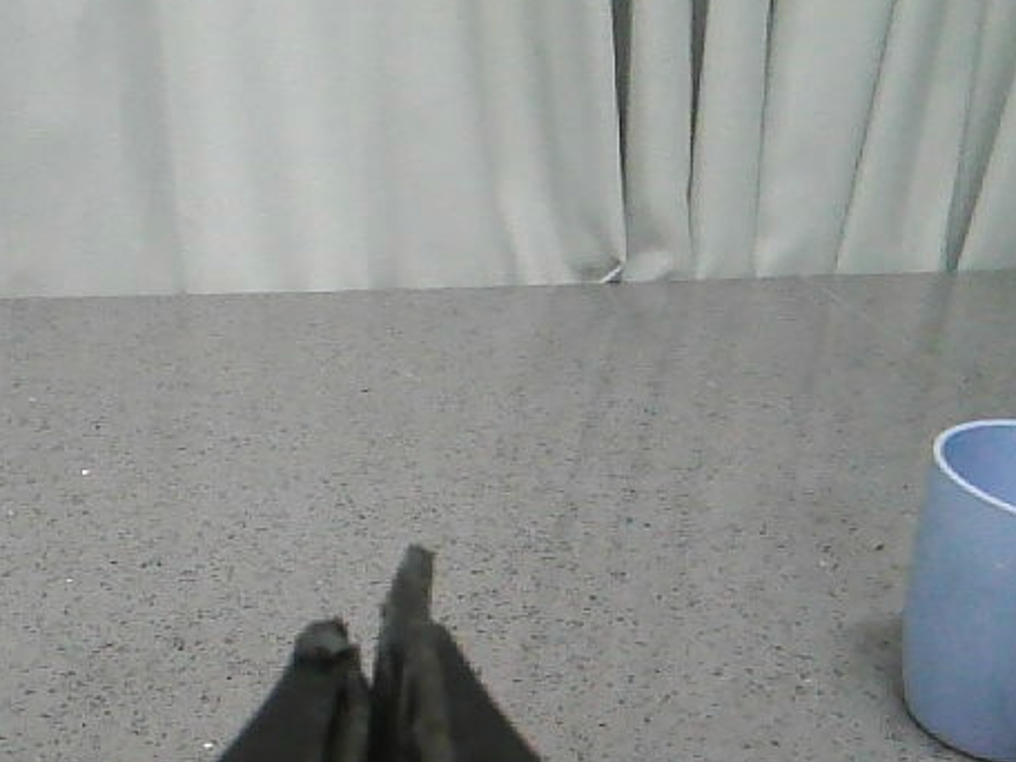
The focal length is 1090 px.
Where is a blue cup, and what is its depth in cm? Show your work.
Position in the image: (1001, 602)
Edge pixels: (1000, 422), (1000, 760)
Span in the image = 760 - 422 = 338 px
True span: about 12.0 cm
Depth = focal length * true span / span in the image = 1090 * 12.0 / 338 = 38.7 cm
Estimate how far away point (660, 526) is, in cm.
53.4
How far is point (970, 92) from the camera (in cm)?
84.2
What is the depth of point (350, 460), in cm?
59.0
